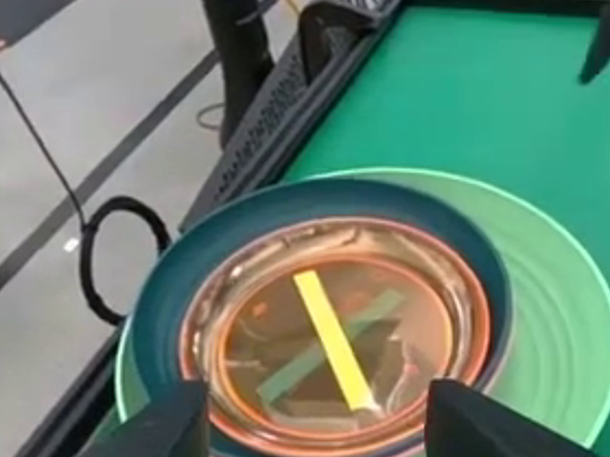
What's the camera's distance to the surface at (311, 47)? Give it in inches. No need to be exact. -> 27 inches
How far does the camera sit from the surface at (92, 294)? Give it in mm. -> 1447 millimeters
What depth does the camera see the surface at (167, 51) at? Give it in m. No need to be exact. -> 2.58 meters
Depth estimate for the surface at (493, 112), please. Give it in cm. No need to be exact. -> 56 centimeters
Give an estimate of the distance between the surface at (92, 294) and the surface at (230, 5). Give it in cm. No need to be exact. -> 75 centimeters
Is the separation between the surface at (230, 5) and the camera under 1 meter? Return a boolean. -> false
